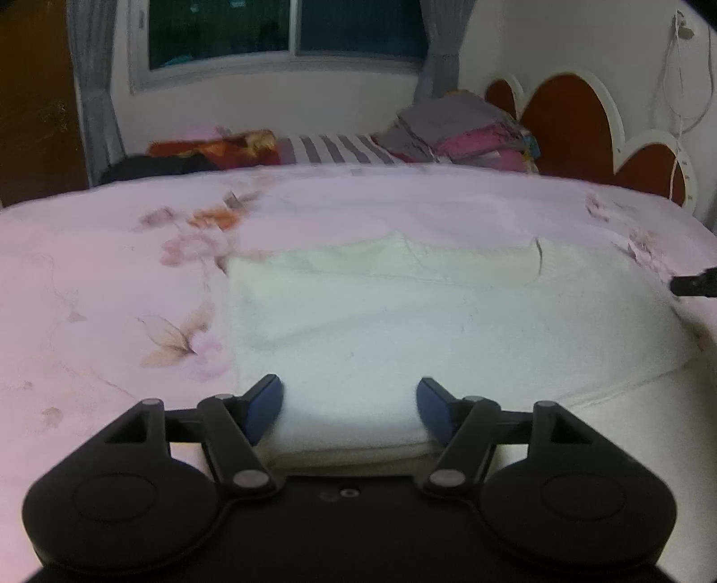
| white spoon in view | N |
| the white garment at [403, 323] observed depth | 8 inches |
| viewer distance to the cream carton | no cream carton in this image |
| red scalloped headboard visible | Y |
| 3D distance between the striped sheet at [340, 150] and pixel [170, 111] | 37 inches |
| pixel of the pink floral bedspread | [112, 278] |
